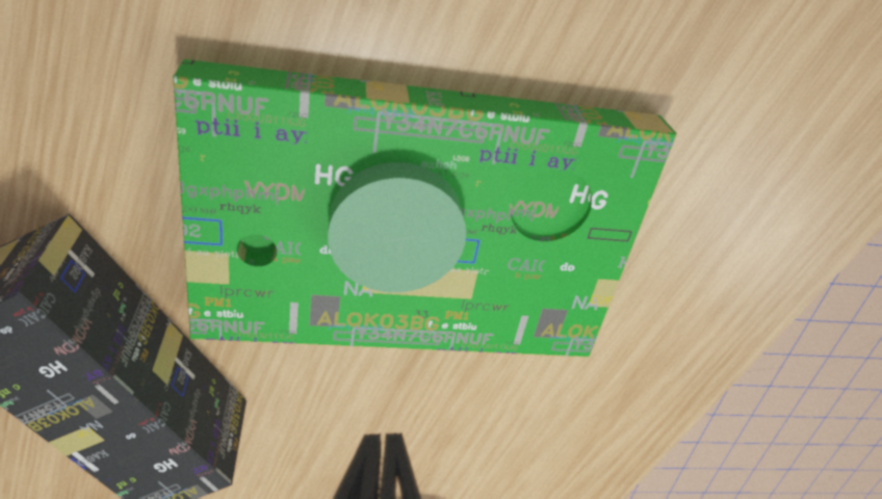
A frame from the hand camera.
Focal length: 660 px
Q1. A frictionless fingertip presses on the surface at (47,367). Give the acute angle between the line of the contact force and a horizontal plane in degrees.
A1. 90°

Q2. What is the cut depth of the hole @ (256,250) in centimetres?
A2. 0.8 cm

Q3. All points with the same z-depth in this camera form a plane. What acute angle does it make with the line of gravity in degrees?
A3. 54°

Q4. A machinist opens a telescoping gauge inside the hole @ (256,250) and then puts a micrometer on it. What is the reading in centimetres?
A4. 1.4 cm

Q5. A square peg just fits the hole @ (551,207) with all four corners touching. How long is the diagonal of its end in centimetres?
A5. 3.0 cm

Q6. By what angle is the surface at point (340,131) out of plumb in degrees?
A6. 90°

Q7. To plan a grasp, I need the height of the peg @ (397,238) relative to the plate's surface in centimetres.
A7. 1.1 cm

